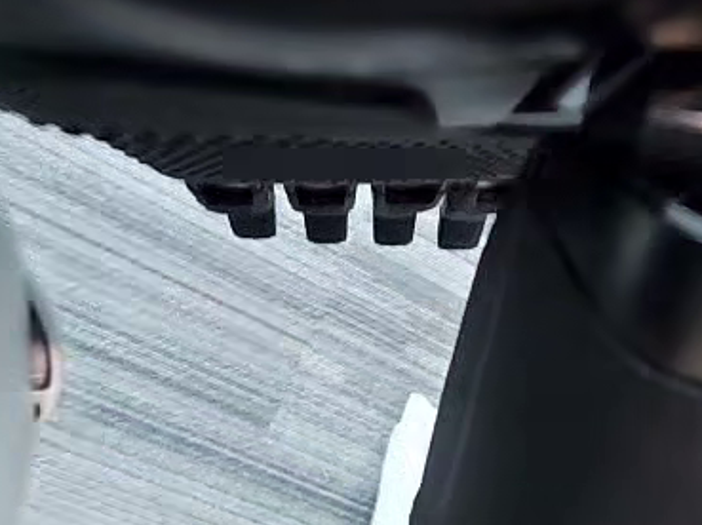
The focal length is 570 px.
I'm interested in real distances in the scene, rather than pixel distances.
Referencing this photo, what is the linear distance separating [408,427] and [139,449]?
0.265 meters

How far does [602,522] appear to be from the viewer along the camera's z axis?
51mm

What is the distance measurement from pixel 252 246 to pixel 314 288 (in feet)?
0.268

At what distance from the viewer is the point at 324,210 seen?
0.127 meters

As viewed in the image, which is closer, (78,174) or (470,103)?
(470,103)

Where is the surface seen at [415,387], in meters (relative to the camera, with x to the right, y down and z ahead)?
(0.075, 0.145, 0.644)

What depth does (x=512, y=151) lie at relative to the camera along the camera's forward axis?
0.213 feet

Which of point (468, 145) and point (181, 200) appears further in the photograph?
point (181, 200)

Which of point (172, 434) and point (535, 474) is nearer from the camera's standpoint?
point (535, 474)

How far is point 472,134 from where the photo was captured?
0.204 ft

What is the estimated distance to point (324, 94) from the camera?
5.6 cm

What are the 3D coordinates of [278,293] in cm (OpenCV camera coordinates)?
(-7.9, 3.5, 61.4)

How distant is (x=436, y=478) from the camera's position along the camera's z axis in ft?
0.251

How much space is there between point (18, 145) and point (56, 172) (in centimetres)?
4.0

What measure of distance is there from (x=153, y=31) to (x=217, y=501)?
580mm

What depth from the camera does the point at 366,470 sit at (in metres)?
0.609

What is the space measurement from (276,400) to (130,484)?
0.520 feet

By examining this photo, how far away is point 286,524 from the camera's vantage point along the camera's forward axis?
1.875 feet

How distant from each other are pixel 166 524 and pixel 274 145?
0.564 m

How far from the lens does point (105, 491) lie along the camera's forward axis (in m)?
0.527

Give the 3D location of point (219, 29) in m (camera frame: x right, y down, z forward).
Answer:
(-0.011, -0.020, 0.050)
